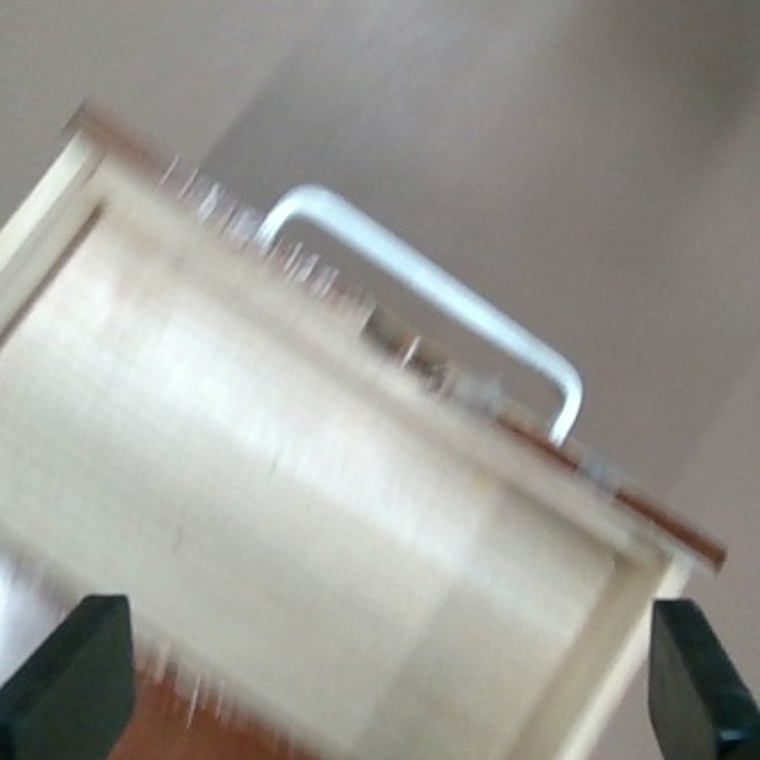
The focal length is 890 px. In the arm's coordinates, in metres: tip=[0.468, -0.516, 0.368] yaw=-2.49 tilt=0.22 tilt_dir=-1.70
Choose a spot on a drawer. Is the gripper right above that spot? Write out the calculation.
Drawer: pixel (281, 488)
Where the gripper would land: (344, 484)
Error right in the image ≈ -0.028 m
Error up in the image ≈ -0.001 m
Image right, in the arm's axes = (cos(yaw), sin(yaw)) = (cos(-2.49), sin(-2.49)) = (-0.795, -0.606)
Image up, in the arm's axes = (-sin(yaw), cos(yaw)) = (0.606, -0.795)
Move = error right × image right + error up × image up = -0.028 × (-0.795, -0.606) + (-0.001) × (0.606, -0.795) = (0.022, 0.018) m
New position = tip + move = (0.468, -0.516) + (0.022, 0.018) = (0.490, -0.498) m
Distance to move = √(0.022² + 0.018²) = 0.028 m
Lined up (within 0.02 m)? 0.028 ≥ 0.02, so no
